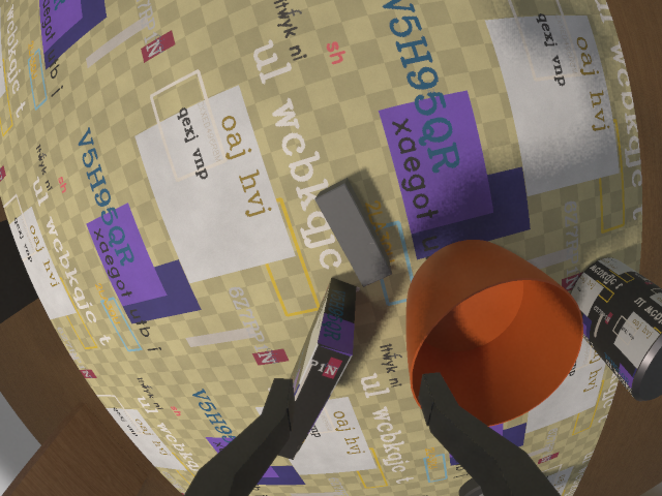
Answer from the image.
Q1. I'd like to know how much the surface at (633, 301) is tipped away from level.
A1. 90°

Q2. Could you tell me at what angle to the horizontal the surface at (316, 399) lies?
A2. 0°

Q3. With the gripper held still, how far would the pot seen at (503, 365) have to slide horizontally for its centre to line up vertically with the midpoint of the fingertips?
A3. 3.4 inches

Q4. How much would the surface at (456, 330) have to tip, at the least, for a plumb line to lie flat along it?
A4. 90°

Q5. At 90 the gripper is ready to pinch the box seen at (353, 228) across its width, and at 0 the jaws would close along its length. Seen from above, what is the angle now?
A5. 63°

